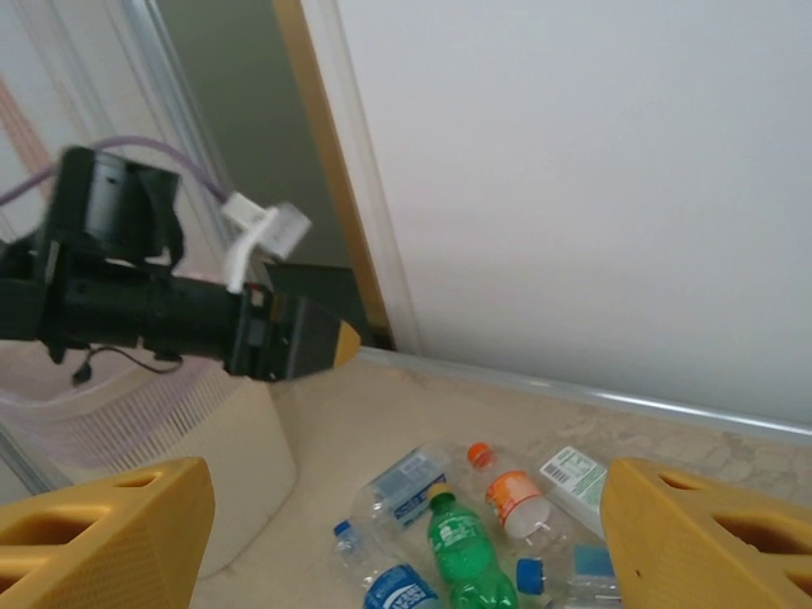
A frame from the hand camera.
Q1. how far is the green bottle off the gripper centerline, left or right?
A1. right 65 mm

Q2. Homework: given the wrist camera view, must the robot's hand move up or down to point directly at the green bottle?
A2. down

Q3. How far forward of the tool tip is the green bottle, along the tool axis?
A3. 234 mm

